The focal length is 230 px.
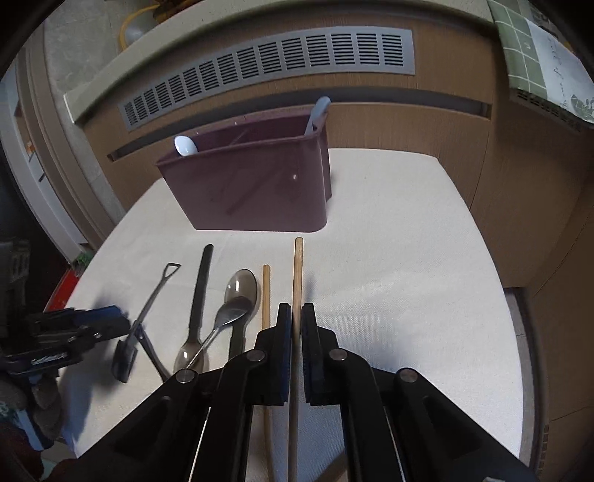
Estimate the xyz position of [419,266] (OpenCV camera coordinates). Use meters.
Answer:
(0.111, 0.013, 0.185)

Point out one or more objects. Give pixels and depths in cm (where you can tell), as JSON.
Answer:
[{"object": "vent grille", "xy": [267, 70], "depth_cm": 27.6}, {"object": "black-handled knife", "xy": [200, 293], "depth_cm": 20.6}, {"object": "table", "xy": [389, 260], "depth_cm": 19.5}, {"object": "wooden chopstick", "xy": [298, 274]}]

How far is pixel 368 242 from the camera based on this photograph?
0.703 feet

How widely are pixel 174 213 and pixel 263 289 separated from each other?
9.15 inches

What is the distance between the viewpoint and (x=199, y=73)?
283mm

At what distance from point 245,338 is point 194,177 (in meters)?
0.165

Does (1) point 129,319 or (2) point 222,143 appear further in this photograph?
(2) point 222,143

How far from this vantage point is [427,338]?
0.141 m

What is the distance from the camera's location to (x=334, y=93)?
29.6 centimetres

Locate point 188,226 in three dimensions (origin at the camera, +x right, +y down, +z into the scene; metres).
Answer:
(-0.148, -0.035, 0.292)

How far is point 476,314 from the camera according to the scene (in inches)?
5.53

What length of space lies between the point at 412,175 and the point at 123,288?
1.388 feet

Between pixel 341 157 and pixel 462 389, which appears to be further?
pixel 341 157

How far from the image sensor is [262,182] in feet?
0.660

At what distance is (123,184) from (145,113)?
26.3 centimetres

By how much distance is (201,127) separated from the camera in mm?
372

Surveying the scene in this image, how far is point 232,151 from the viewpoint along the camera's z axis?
0.180 metres

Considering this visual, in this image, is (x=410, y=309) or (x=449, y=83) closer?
(x=410, y=309)
